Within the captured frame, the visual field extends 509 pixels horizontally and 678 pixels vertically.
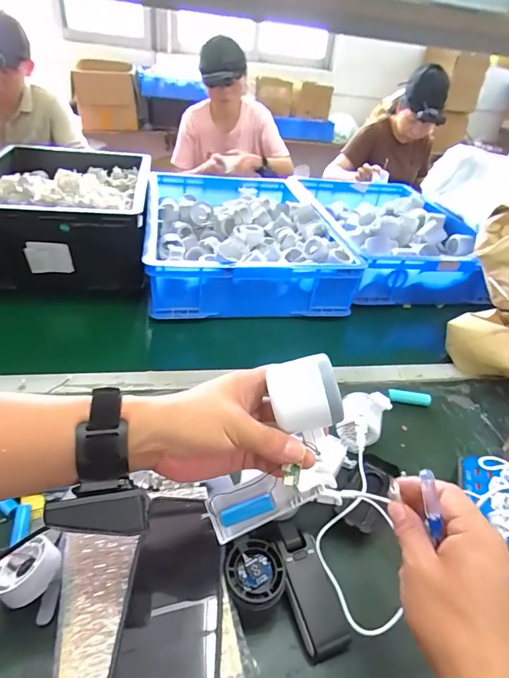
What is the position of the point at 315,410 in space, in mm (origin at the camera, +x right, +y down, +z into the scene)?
(48, 56, 314)

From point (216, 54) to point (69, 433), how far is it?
136.3 centimetres

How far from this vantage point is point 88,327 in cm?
82.0

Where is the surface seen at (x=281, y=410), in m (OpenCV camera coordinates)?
(0.021, 0.057, 0.320)

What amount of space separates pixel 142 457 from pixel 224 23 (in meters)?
2.634

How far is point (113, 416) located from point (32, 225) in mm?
555

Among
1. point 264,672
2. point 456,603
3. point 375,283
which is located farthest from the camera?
point 375,283

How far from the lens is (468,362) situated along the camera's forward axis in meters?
0.687

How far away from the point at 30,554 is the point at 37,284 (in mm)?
546

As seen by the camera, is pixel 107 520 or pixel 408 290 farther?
pixel 408 290

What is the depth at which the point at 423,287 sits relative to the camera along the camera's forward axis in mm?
875

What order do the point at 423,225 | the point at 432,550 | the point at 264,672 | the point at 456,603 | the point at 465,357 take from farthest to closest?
the point at 423,225 → the point at 465,357 → the point at 264,672 → the point at 432,550 → the point at 456,603

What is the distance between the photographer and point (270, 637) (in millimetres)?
368

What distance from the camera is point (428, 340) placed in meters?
0.914

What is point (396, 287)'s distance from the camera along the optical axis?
2.827ft

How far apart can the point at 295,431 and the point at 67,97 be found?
2399 mm

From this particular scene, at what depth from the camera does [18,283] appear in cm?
76.7

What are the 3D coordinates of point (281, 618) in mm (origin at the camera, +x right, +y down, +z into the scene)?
(26, 267, 381)

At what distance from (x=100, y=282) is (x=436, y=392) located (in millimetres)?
658

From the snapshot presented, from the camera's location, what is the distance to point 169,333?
2.527 ft

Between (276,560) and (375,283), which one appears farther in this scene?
(375,283)

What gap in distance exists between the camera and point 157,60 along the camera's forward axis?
94.37 inches

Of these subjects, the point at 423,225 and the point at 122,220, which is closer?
the point at 122,220
